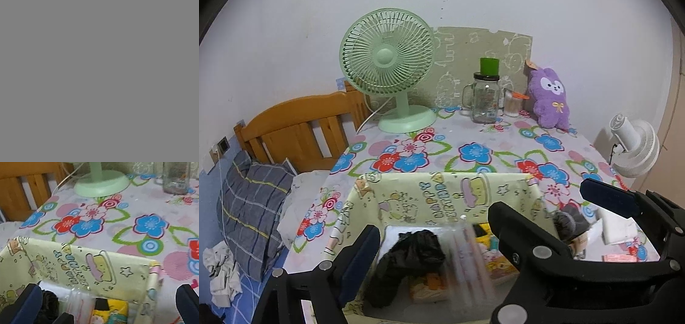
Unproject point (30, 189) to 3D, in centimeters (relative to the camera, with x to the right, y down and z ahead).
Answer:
(-33.8, -25.5, 82.0)

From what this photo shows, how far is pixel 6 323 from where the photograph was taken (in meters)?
0.077

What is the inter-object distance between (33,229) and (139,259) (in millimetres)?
327

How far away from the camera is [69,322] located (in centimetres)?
11.5

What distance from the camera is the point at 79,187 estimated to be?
0.546 metres

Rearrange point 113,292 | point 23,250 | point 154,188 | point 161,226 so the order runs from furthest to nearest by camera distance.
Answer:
point 154,188 > point 161,226 > point 23,250 > point 113,292

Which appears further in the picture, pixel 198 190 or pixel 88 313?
pixel 198 190

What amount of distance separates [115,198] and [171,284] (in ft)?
0.971

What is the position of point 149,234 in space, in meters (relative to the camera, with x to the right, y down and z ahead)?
(0.101, -0.018, 0.359)

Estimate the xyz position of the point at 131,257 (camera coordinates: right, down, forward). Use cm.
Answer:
(3.2, 1.5, 18.7)

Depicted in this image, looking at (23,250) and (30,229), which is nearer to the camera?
(23,250)

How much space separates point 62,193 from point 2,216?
1.819 ft

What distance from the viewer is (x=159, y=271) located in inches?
6.77

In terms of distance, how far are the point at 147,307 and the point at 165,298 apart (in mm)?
123

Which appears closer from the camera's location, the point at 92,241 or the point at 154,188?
the point at 92,241

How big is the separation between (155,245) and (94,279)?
161 millimetres

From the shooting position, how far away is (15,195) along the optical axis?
840 mm

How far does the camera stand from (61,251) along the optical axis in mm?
219

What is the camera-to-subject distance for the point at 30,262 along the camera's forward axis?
0.868ft

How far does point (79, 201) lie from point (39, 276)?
28.5 cm

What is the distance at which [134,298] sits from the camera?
220 mm

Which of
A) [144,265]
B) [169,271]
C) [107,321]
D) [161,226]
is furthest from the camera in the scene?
[161,226]

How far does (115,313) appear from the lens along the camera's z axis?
8.22 inches
